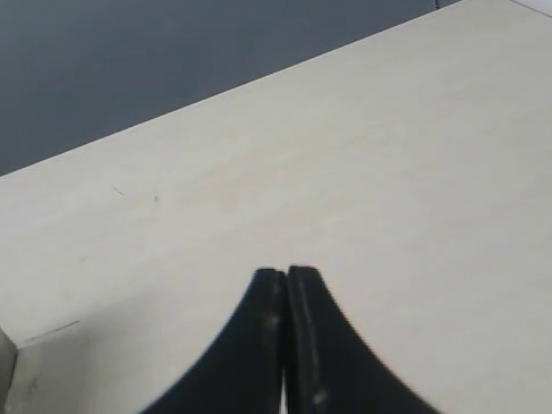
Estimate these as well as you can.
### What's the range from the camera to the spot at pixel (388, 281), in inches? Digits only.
14.3

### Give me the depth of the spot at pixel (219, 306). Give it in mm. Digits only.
394

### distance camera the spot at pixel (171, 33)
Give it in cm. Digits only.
86.1

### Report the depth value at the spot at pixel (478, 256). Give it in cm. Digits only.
35.5

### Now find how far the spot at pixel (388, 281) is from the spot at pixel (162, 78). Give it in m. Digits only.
0.651

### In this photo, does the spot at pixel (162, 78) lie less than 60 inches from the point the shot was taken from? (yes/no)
Yes.

